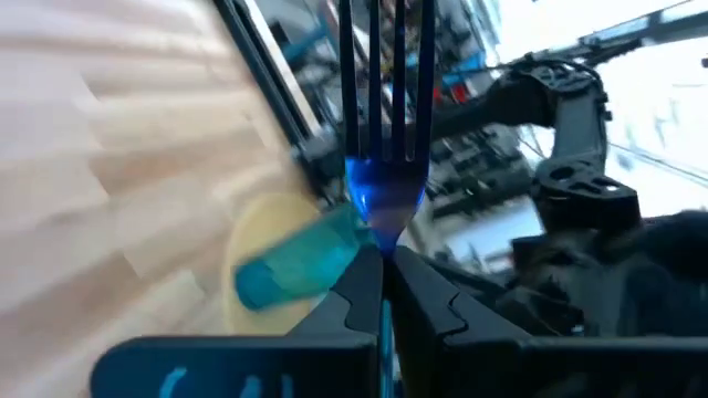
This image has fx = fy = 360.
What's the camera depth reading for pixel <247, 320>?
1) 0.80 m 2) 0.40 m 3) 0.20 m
2) 0.40 m
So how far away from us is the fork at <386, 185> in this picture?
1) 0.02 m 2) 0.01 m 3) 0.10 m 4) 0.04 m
3) 0.10 m
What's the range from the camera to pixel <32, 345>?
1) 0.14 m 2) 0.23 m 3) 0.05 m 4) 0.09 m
2) 0.23 m
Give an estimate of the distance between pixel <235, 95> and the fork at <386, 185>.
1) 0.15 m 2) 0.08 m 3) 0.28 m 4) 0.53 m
4) 0.53 m
